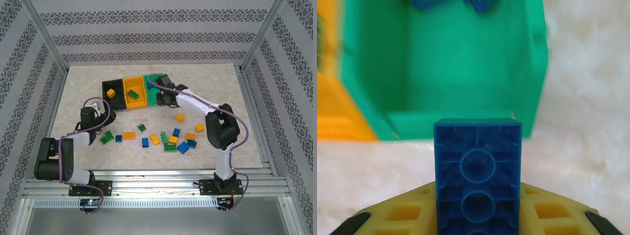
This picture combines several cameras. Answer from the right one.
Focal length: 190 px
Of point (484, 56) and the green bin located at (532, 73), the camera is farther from point (484, 56).
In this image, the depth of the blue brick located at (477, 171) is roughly 7 cm.
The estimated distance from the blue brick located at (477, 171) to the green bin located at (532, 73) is 6 cm.
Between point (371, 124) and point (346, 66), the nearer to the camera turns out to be point (346, 66).
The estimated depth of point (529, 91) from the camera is 11 cm.
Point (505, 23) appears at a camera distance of 18 cm.
